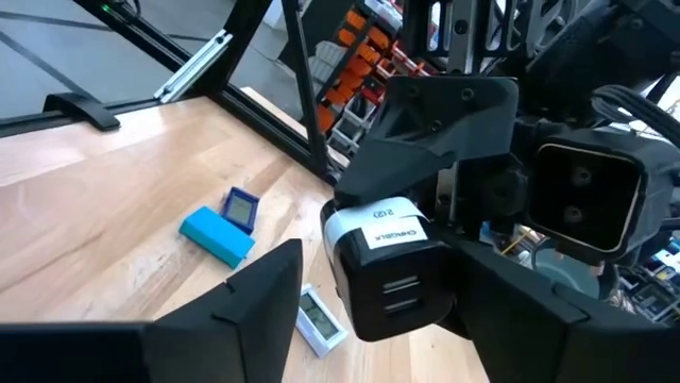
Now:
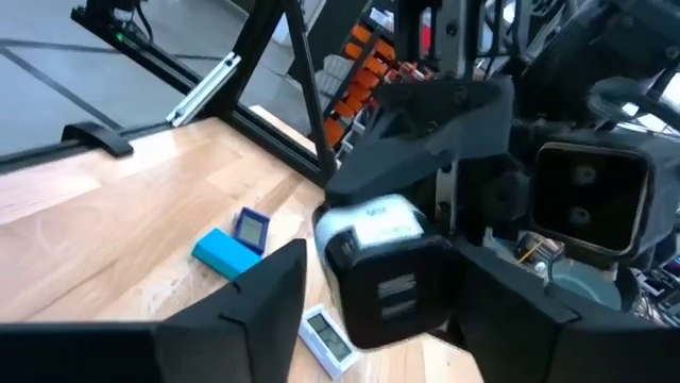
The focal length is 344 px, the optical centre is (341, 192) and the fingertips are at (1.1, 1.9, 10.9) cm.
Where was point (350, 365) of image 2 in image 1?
[336, 343]
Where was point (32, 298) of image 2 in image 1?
[12, 268]
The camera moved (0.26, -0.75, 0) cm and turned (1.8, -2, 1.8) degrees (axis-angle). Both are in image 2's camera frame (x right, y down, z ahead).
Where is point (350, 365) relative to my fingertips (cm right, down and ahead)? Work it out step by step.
Match in image 1: (336, 343)
Lens distortion: small
With the camera's turn undone = (336, 343) rotated by (-1.8, 2, -1.8) degrees = (353, 356)
Disparity in y = 356 − 365 = -9 px, too small to triangulate
Depth ≈ 29.6 cm
Right of the camera = (x − centre x) × depth / focal length = (350 − 341) × 29.6 / 344 = 0.8 cm
Down from the camera = (y − centre y) × depth / focal length = (365 − 192) × 29.6 / 344 = 14.9 cm
From the fingertips = (right, down, depth) − fingertips = (0.8, 14.9, 29.6) − (1.1, 1.9, 10.9) = (-0.3, 13.0, 18.7) cm
Is that point where the fingertips would close? no
